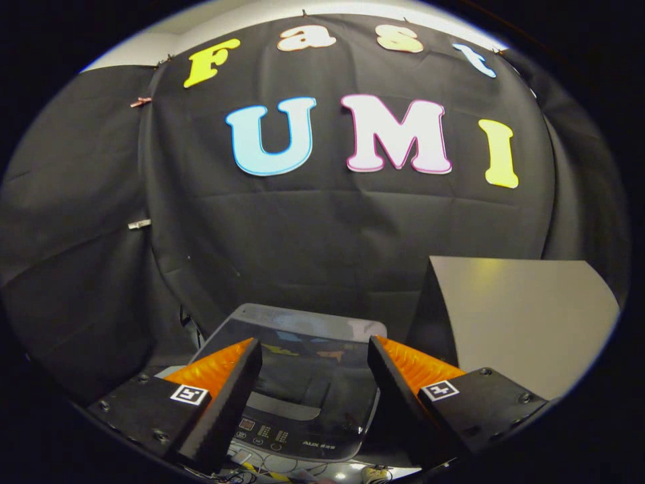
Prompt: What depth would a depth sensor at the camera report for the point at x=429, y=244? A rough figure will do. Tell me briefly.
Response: 69 centimeters.

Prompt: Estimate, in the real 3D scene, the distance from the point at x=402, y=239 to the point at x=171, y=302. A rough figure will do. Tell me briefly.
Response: Looks like 116 centimeters.

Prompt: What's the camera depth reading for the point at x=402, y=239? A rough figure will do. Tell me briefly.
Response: 70 centimeters or so.

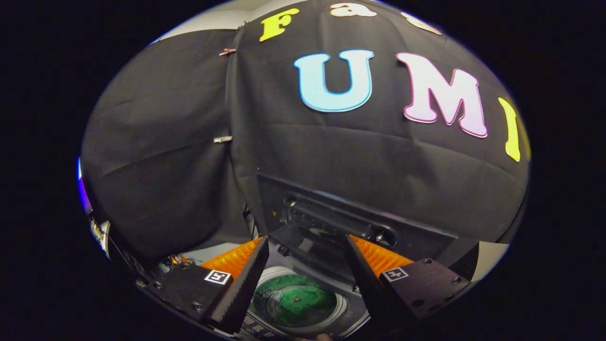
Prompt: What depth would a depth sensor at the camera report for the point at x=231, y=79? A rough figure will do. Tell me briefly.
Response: 69 centimeters.

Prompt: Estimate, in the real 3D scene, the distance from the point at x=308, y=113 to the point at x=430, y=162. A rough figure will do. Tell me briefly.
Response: Looks like 50 centimeters.

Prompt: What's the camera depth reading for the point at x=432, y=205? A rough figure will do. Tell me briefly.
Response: 43 centimeters or so.

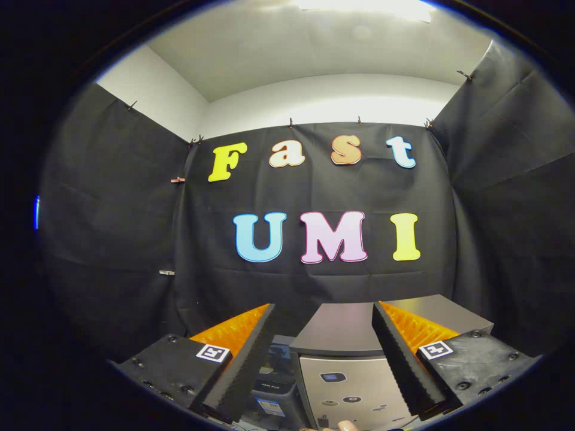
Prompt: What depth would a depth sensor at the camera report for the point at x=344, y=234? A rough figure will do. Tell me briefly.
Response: 101 centimeters.

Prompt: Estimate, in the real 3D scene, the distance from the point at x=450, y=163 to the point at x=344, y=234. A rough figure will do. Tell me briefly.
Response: Looks like 83 centimeters.

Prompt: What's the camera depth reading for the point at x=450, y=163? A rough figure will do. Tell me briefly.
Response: 83 centimeters or so.

